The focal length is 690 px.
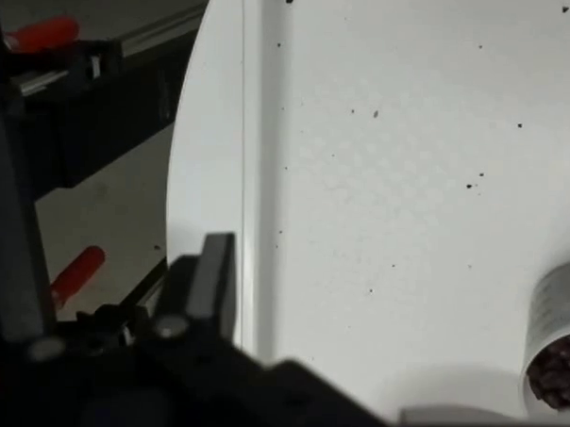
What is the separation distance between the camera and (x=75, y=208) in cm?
144.8

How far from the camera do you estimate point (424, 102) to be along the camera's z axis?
0.415 metres

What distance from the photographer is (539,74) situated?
15.39 inches

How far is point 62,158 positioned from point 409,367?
1.139ft

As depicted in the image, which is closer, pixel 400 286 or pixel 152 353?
pixel 152 353

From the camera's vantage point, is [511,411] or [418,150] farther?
[511,411]

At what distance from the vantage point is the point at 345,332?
495 millimetres

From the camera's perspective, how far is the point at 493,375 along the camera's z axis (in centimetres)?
47.5

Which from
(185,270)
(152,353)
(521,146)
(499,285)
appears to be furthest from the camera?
(499,285)

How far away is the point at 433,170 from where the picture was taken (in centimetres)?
43.1

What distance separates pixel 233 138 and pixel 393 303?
0.157 m

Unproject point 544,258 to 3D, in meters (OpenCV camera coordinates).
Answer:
(0.162, 0.028, 0.432)

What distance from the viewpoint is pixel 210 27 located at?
430 mm

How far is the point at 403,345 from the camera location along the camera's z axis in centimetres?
48.6

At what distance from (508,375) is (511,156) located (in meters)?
0.156

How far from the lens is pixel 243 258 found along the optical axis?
0.480 meters

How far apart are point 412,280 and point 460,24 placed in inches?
6.71

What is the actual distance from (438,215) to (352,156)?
0.217 ft

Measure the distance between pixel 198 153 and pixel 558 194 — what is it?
23.4cm

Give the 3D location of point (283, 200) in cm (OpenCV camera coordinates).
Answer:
(-0.1, -0.9, 46.9)

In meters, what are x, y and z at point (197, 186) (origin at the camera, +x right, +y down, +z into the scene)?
(-0.061, -0.019, 0.486)

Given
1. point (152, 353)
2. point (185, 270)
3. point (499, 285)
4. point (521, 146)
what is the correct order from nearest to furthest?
1. point (152, 353)
2. point (185, 270)
3. point (521, 146)
4. point (499, 285)
